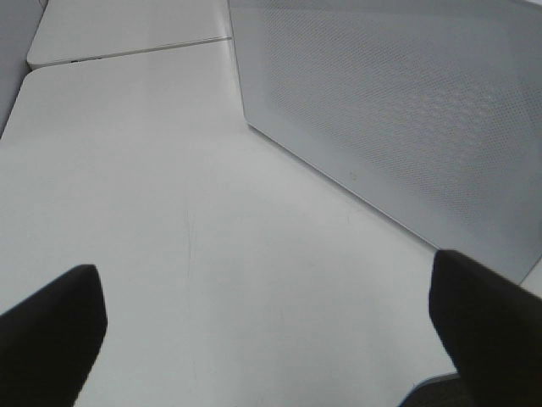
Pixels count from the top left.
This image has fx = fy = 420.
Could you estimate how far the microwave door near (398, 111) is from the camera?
Approx. 336mm.

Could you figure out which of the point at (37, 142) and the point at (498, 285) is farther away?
The point at (37, 142).

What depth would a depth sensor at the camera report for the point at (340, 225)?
Approx. 444mm.

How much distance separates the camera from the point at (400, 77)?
Approx. 315mm.

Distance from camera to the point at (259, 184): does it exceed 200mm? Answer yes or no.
Yes.

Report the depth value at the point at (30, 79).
Approx. 674mm.

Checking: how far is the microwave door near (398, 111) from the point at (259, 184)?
Approx. 201mm.

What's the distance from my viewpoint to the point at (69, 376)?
Approx. 101mm.

